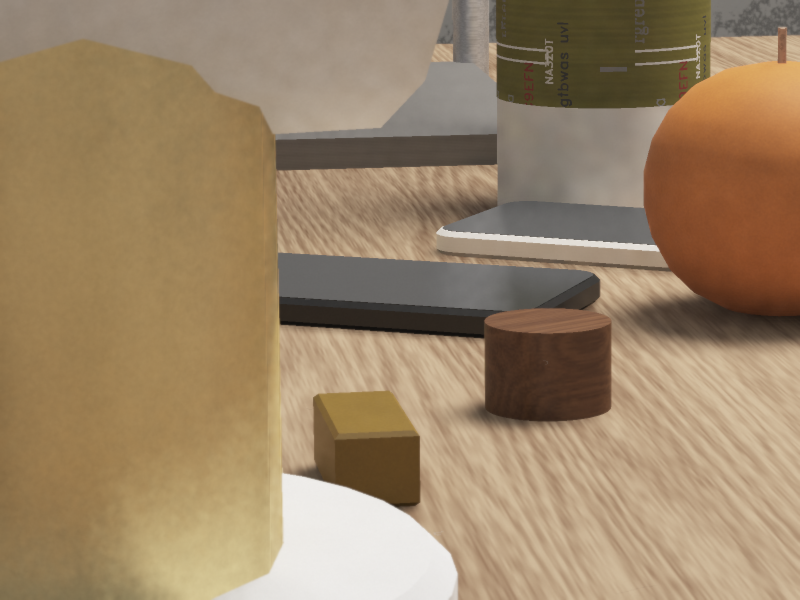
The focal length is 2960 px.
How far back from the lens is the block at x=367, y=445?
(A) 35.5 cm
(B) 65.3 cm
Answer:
(B)
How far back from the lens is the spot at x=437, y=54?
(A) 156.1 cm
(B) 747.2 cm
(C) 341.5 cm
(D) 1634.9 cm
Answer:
(A)
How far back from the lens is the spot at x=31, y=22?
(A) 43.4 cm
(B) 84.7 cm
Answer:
(A)
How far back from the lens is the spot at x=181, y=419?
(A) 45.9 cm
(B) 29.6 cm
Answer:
(A)
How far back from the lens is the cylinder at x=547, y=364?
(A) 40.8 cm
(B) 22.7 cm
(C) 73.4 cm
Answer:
(C)
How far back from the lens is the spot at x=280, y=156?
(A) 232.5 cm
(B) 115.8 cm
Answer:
(B)
